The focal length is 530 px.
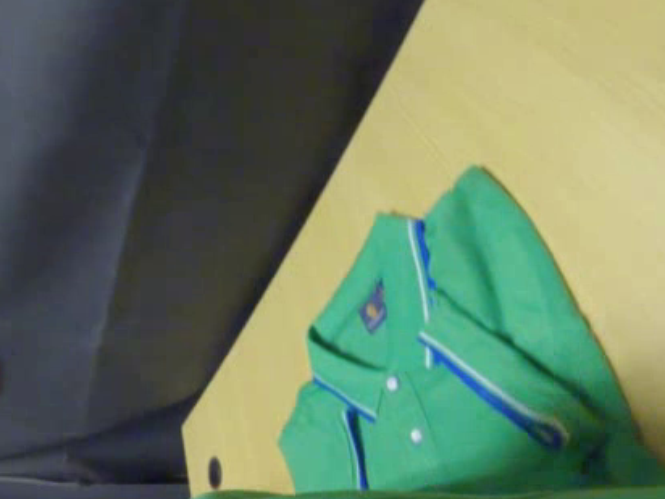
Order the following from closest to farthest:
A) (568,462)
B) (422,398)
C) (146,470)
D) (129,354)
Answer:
(568,462), (422,398), (129,354), (146,470)

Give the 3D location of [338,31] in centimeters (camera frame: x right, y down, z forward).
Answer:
(1.7, -20.2, 39.9)

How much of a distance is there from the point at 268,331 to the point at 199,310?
0.296 feet

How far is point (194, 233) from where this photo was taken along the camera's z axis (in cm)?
51.3

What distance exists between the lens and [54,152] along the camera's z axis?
0.39 m

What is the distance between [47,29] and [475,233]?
0.34 metres

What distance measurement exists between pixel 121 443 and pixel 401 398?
704 mm

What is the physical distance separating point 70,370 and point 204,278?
10.66 inches

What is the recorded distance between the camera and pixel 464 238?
330 mm

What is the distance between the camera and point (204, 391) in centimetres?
76.1

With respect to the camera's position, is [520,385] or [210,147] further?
[210,147]

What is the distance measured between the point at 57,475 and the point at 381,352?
2.756ft

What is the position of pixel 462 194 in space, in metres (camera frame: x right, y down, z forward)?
(0.087, -0.041, 0.335)

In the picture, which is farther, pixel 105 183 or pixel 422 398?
pixel 105 183

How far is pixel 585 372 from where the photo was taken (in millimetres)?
237

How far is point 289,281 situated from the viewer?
0.56 m

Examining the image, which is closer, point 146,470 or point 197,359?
point 197,359

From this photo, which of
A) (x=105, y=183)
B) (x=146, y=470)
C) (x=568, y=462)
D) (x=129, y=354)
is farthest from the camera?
(x=146, y=470)

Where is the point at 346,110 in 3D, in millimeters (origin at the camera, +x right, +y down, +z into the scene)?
(18, -142, 461)

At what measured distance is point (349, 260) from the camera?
46.2 centimetres

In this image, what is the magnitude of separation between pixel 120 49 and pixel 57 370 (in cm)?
51.2

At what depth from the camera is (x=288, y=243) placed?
0.57m

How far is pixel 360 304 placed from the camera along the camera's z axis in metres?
0.43
